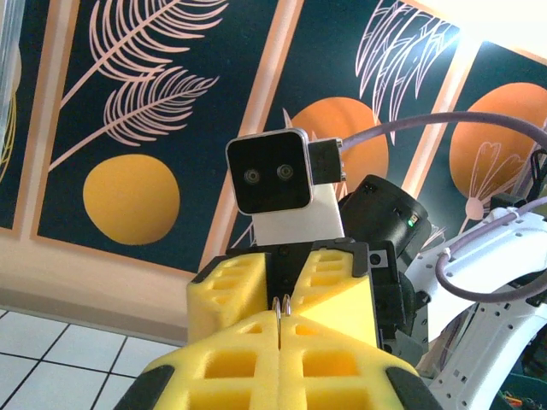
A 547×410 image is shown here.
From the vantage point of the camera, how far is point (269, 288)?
0.532ft

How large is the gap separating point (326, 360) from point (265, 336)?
0.56 inches

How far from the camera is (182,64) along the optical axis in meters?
0.591

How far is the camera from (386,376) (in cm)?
6.1

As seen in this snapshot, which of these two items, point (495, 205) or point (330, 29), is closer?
point (495, 205)

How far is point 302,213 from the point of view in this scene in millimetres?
189

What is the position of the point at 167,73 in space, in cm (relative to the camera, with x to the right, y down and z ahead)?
(-18.4, -23.4, 59.2)

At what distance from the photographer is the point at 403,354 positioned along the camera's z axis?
25.3cm

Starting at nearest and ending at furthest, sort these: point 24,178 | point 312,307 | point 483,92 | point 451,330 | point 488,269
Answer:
1. point 312,307
2. point 488,269
3. point 24,178
4. point 483,92
5. point 451,330

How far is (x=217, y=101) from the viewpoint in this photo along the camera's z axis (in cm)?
61.4

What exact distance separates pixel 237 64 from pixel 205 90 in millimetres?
73

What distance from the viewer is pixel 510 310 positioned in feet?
1.289

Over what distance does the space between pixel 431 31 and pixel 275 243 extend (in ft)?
2.063

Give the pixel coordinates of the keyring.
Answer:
[279,310]

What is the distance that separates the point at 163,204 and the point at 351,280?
0.583 m

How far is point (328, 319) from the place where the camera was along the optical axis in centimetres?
10.2

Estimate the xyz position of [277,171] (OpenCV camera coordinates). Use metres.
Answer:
(0.003, -0.019, 0.182)

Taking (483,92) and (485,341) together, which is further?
(483,92)
